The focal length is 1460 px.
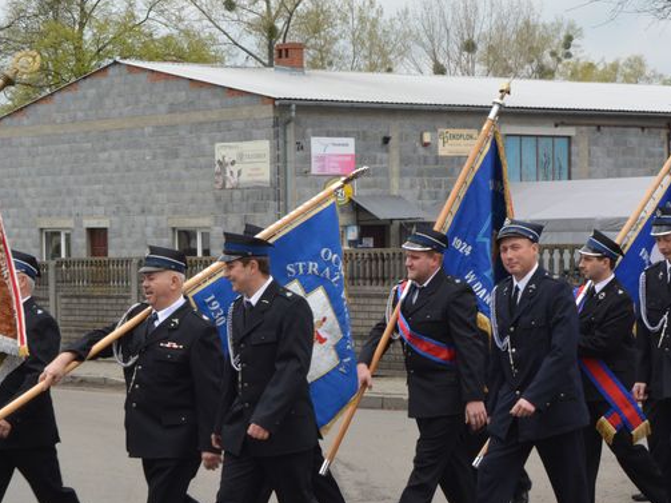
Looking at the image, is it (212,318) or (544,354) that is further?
(212,318)

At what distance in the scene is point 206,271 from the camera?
9108 mm

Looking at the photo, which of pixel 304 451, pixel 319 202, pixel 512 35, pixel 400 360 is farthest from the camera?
pixel 512 35

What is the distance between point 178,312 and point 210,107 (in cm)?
2355

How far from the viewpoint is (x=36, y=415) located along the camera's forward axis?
8.15m

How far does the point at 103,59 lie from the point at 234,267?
4748cm

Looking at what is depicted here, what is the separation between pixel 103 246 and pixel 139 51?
2031 cm

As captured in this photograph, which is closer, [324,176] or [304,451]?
[304,451]

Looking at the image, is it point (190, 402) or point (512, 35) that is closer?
point (190, 402)

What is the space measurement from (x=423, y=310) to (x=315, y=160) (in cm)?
2134

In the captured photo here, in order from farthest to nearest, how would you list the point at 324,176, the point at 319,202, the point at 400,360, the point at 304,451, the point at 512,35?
1. the point at 512,35
2. the point at 324,176
3. the point at 400,360
4. the point at 319,202
5. the point at 304,451

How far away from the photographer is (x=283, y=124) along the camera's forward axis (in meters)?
29.4

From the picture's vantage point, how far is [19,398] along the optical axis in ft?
25.5

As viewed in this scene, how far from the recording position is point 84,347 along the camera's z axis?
7.88m

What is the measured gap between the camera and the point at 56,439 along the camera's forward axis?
827 centimetres

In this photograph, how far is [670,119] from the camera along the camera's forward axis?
3563 cm

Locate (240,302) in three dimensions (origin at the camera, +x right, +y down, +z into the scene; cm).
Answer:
(-49, 26, 760)

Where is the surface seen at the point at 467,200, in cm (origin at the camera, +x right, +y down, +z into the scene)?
(92, -35, 1021)

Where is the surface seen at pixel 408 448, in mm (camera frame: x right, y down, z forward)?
(699, 1880, 13872)

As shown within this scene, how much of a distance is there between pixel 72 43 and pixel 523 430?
46.5m

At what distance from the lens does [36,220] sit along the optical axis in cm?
3591

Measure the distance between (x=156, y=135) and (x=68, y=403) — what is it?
46.8 ft

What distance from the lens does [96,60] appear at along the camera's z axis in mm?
53436
